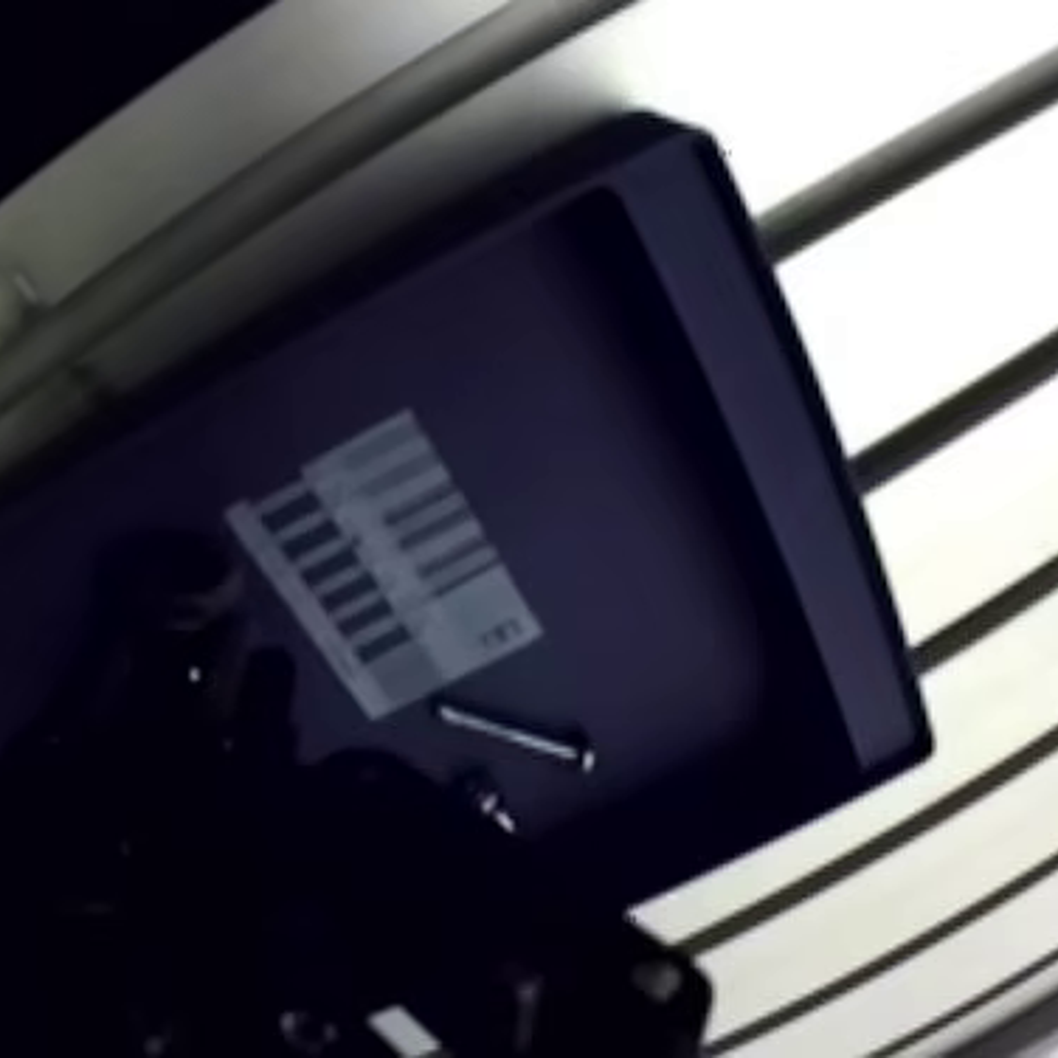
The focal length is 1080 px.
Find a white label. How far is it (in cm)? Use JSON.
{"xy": [381, 564], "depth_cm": 18.4}
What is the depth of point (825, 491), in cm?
15.7
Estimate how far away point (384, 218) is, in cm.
16.3
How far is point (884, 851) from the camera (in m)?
0.239
